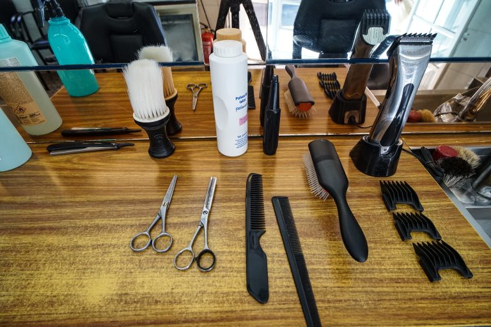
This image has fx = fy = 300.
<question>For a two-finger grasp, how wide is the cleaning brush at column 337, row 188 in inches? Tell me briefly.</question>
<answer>Somewhere near 1.6 in.</answer>
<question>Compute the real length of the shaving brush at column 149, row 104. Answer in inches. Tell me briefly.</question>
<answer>Approximately 6.3 in.</answer>
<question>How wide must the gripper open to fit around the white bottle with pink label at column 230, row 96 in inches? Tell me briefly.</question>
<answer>Looks like 2.1 in.</answer>
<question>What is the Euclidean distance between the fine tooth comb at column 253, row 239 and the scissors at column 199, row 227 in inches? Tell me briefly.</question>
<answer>Close to 3.2 in.</answer>
